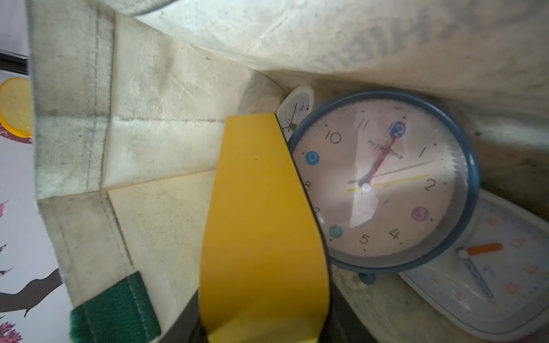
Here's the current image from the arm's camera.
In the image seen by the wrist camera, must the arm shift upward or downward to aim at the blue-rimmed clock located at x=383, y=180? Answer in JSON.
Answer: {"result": "up"}
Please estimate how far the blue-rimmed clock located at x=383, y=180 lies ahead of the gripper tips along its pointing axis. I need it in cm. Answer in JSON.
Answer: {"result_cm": 5.1}
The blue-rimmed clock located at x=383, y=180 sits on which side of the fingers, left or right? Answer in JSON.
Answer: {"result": "right"}
